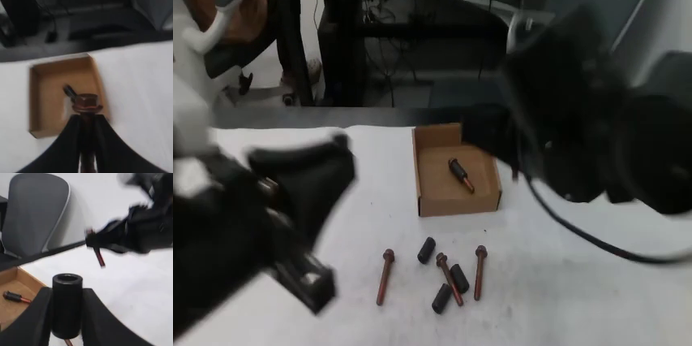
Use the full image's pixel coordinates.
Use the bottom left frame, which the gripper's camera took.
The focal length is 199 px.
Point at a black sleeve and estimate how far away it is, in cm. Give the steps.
Position in the image: (67, 310)
Edge pixels: (67, 339), (67, 273)
Apparent size = 339 - 273 = 66 px
Real size ≈ 3.5 cm
Distance from the camera = focal length · real size / apparent size = 199 · 3.5 / 66 = 10.6 cm
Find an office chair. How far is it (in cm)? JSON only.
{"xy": [34, 213], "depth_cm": 106.6}
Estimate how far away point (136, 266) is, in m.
0.750
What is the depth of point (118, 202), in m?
0.816
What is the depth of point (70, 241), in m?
1.082
